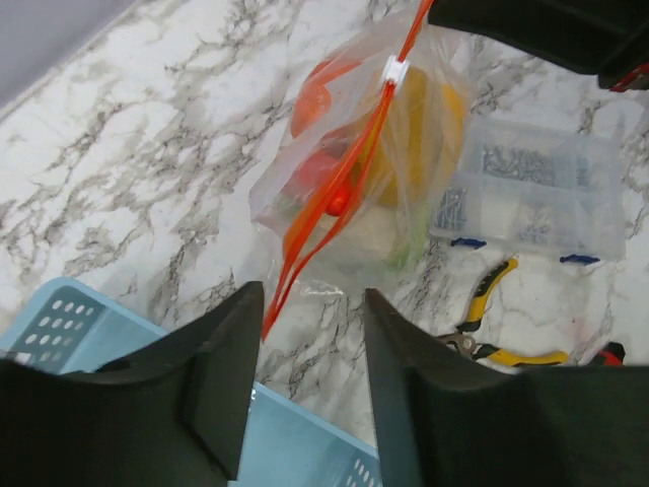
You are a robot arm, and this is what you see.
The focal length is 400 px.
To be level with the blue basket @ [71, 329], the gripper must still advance 3 inches.
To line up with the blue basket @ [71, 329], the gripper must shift left.
